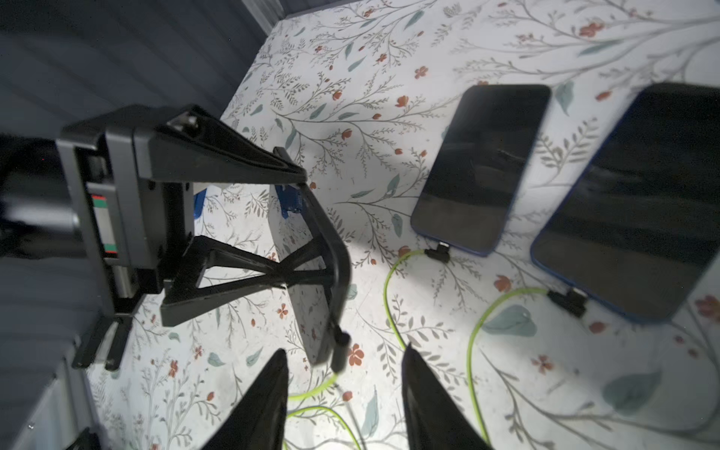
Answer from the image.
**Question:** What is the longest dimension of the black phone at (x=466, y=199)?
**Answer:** 5.9 inches end to end.

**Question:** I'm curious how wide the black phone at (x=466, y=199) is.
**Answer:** That'd be about 2.8 inches.

